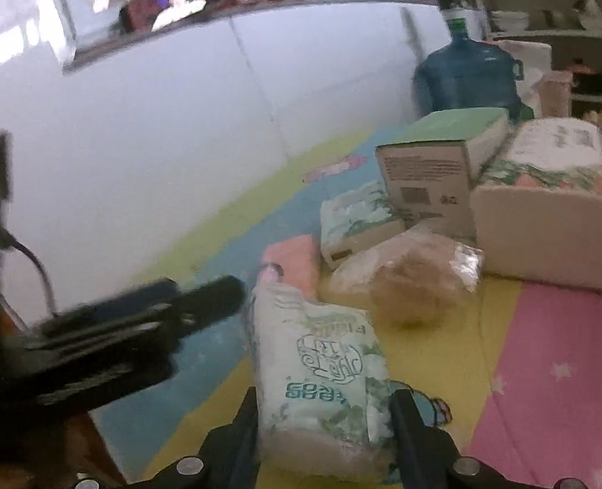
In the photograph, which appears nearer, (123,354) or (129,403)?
(123,354)

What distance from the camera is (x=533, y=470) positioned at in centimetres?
8.4

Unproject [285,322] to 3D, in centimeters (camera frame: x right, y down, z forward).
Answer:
(-0.5, 2.6, 12.1)

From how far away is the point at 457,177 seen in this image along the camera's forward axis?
0.632ft

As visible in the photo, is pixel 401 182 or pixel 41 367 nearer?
pixel 41 367

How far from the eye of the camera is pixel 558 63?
4.574 feet

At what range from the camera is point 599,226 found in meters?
0.12

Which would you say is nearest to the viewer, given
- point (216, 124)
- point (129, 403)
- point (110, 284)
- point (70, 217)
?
point (129, 403)

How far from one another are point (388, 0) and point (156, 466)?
105.8 cm

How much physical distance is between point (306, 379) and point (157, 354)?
51 mm

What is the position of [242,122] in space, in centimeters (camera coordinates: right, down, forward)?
(-8.8, -18.1, 50.6)

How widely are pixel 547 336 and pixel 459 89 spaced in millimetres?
903

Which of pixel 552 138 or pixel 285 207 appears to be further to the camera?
pixel 285 207

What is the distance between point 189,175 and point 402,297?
369 mm

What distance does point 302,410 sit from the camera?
89 mm

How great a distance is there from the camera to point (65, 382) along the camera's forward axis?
92mm

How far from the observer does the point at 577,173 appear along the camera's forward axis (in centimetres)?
12.6

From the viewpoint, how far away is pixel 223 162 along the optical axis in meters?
0.49

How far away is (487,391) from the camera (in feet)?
0.40

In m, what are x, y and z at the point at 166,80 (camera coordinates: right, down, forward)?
(-0.177, -0.219, 0.413)

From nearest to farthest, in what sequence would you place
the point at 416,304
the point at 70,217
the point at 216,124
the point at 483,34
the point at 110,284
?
the point at 416,304, the point at 70,217, the point at 110,284, the point at 216,124, the point at 483,34

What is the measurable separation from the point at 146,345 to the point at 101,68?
396mm

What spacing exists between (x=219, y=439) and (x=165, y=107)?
1.424ft
